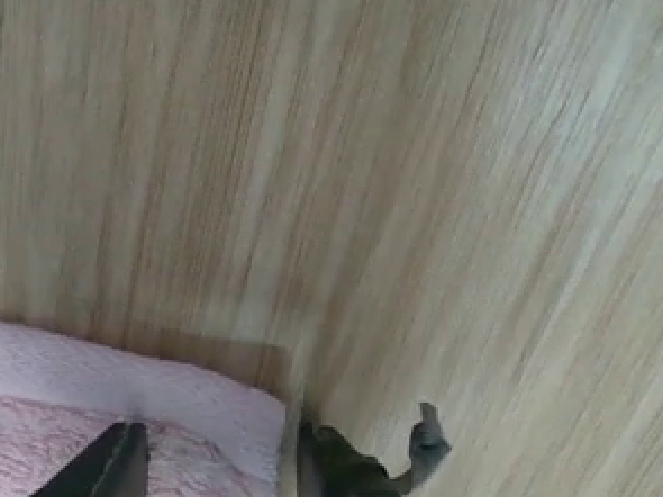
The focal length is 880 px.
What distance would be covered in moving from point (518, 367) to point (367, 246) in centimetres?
3.1

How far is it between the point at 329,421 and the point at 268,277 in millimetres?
29

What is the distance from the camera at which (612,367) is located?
139 millimetres

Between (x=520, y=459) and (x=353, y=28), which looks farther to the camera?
(x=520, y=459)

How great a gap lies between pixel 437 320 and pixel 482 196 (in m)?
0.021

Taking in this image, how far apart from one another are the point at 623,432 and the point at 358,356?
44 millimetres

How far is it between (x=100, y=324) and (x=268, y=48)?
52 mm

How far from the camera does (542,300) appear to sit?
13.4 cm

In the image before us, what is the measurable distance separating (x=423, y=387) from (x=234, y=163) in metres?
0.047

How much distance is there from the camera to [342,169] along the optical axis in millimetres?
126

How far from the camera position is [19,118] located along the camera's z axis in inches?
4.89

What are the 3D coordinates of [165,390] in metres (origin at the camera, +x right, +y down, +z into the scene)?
(-0.028, 0.024, 0.144)

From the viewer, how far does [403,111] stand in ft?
0.399

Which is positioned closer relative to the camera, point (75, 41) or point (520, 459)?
point (75, 41)

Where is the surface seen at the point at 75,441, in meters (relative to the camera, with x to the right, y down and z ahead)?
(-0.045, 0.034, 0.150)

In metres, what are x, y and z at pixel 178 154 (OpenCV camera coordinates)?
(-0.022, -0.013, 0.126)

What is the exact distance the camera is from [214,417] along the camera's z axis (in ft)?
0.478

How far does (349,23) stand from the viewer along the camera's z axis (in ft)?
0.384

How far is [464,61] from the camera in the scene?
119 mm

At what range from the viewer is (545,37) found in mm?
117
